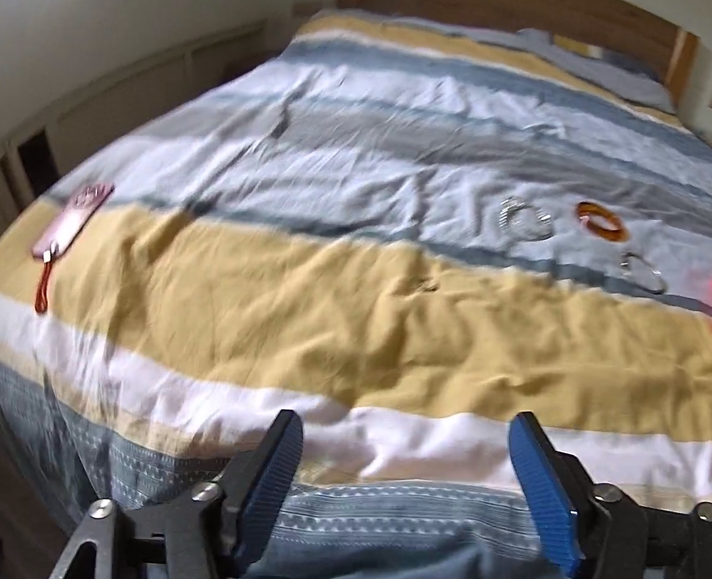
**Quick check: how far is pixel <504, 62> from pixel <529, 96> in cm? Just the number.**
42.6

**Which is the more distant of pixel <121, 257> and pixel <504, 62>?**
pixel <504, 62>

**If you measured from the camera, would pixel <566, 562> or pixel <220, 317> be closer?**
pixel <566, 562>

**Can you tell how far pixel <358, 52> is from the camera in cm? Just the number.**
111.4

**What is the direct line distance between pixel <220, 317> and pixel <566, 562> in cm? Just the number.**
30.6

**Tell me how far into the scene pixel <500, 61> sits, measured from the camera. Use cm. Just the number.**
116.4

